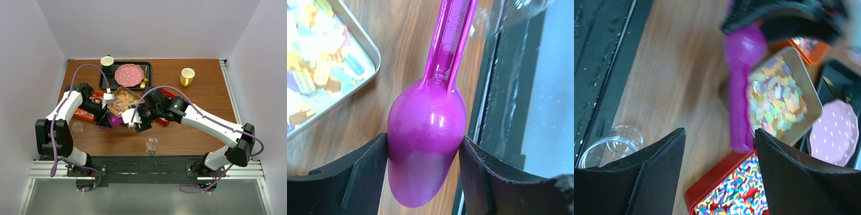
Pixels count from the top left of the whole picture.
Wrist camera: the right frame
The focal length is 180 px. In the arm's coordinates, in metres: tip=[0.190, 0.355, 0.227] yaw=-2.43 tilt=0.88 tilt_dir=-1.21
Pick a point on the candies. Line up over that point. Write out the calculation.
Candies: at (776, 94)
Spot straight below the gripper: (678, 113)
Error right in the picture: about 0.226 m
Error up in the picture: about 0.038 m
Picture right, in the arm's axes = (cos(yaw), sin(yaw)) = (cos(-2.43), sin(-2.43)) = (-0.757, -0.653)
Picture up, in the arm's axes = (-sin(yaw), cos(yaw)) = (0.653, -0.757)
Move = error right * picture right + error up * picture up = 0.226 * (-0.757, -0.653) + 0.038 * (0.653, -0.757) = (-0.146, -0.176) m
Target = tip + move = (0.190, 0.355) + (-0.146, -0.176) = (0.044, 0.179) m
Distance to move = sqrt((-0.146)^2 + (-0.176)^2) = 0.229 m
Already lined up (within 0.02 m)? 0.229 >= 0.02, so no
